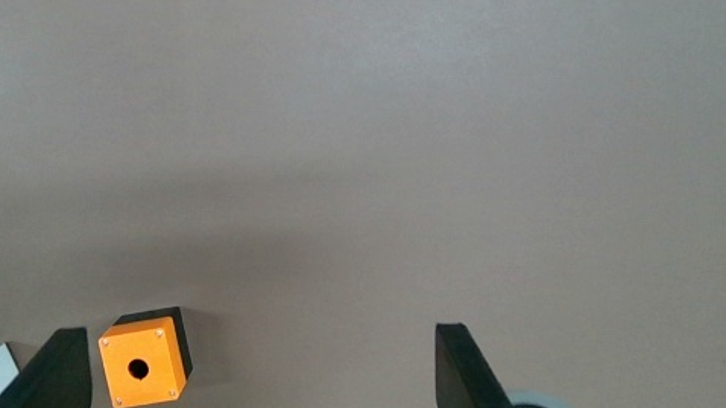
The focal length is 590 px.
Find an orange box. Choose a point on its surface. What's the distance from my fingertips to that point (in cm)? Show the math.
Where the fingertips would meet: pixel (262, 335), depth ≈ 16.4 cm
Orange box: pixel (146, 358), depth ≈ 60.2 cm
Forward = object depth − fingertip depth = 60.2 − 16.4 = 43.8 cm
Right of the fingertips ≈ -14.9 cm
Down from the fingertips ≈ 18.4 cm
Straight-line distance = √(forward² + right² + down²) = √(43.8² + (-14.9)² + 18.4²) = 49.8 cm
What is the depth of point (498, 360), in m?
0.64
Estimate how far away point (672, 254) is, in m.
0.62
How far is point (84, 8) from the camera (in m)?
0.65
